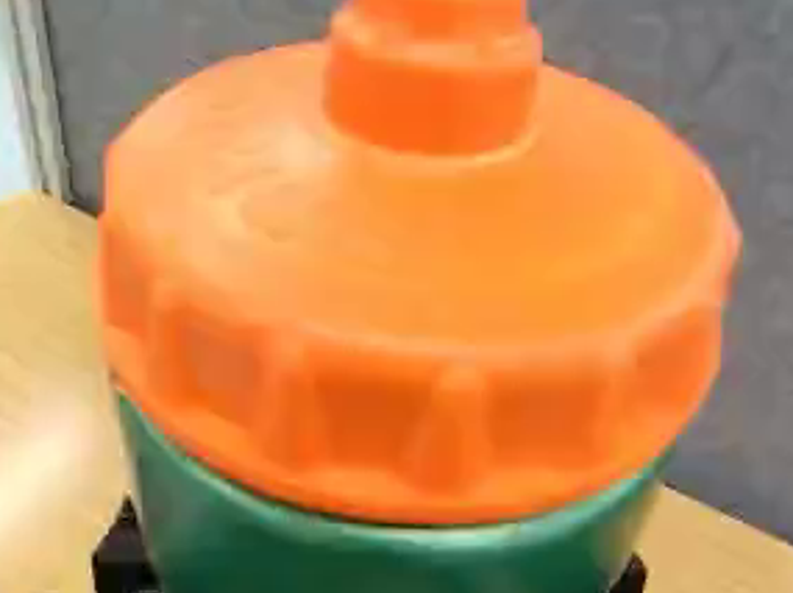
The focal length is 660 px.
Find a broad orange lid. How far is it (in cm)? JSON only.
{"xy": [418, 271], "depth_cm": 5.5}
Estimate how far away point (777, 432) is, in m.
0.524
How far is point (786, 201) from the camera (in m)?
0.435
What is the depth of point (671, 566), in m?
0.510
